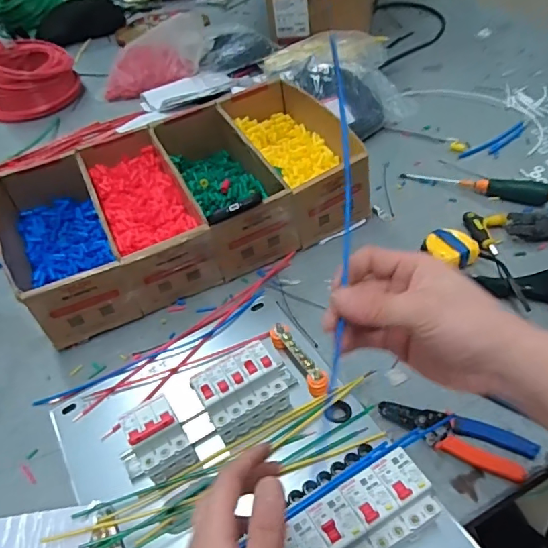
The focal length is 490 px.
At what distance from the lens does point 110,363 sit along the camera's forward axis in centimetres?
65.7

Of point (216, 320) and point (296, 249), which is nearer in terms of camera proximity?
point (216, 320)

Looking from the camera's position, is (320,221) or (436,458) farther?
(320,221)

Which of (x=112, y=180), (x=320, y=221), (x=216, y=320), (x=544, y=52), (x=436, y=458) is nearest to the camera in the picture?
(x=436, y=458)

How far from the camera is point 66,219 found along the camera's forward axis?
2.761 feet

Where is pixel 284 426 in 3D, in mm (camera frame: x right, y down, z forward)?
(11, 175, 551)

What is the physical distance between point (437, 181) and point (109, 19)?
1197 millimetres

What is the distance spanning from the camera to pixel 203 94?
108.8 cm

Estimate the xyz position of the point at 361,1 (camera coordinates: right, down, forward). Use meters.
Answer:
(0.207, -0.645, 1.199)

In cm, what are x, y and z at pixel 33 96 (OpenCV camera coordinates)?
(-60.4, -44.5, 124.3)

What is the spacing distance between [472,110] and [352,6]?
0.428 m

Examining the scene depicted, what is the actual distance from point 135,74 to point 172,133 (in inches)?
17.59

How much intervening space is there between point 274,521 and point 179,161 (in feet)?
2.352

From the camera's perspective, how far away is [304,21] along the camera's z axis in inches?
48.88

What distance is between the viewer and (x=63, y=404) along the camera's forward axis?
611 mm

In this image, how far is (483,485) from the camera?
49.6cm

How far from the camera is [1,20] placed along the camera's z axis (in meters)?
1.677

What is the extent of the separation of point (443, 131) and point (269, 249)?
46.7 cm

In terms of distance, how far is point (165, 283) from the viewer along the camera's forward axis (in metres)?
0.691

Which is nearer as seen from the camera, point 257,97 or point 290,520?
point 290,520

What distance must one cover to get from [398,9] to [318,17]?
0.293m

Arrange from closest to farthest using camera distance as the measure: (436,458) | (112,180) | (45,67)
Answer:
(436,458) → (112,180) → (45,67)

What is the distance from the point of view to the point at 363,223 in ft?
2.592
